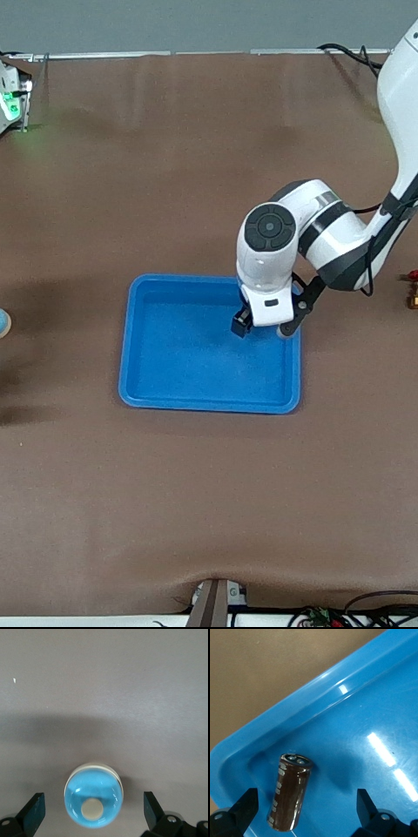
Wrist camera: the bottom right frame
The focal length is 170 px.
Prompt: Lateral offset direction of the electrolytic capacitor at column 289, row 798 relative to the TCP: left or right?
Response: left

